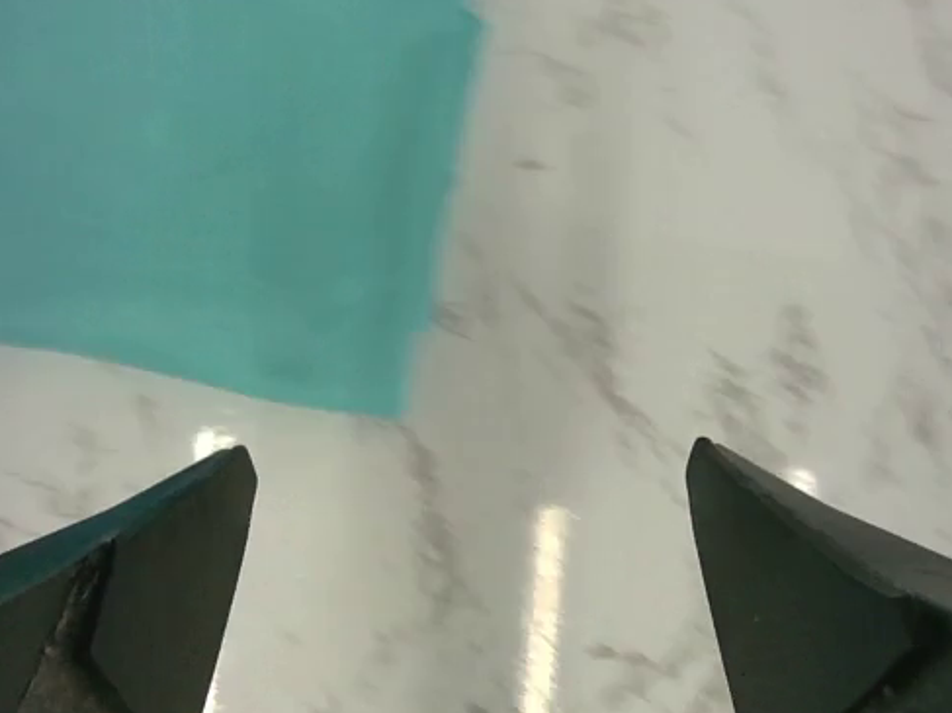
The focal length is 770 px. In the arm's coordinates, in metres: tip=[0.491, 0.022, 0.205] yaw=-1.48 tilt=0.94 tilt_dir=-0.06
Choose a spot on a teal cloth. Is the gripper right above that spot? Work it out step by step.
Teal cloth: at (147, 127)
Going straight down, the gripper lands at: (382, 428)
Offset right in the picture: about -0.094 m
Offset up in the picture: about 0.118 m
Picture right, in the arm's axes = (cos(yaw), sin(yaw)) = (cos(-1.48), sin(-1.48)) = (0.091, -0.996)
Picture up, in the arm's axes = (-sin(yaw), cos(yaw)) = (0.996, 0.091)
Move = offset right * picture right + offset up * picture up = -0.094 * (0.091, -0.996) + 0.118 * (0.996, 0.091) = (0.109, 0.104) m
Target = tip + move = (0.491, 0.022) + (0.109, 0.104) = (0.600, 0.126) m
Distance to move = sqrt(0.109^2 + 0.104^2) = 0.151 m
Lined up (within 0.02 m)? 0.151 >= 0.02, so no
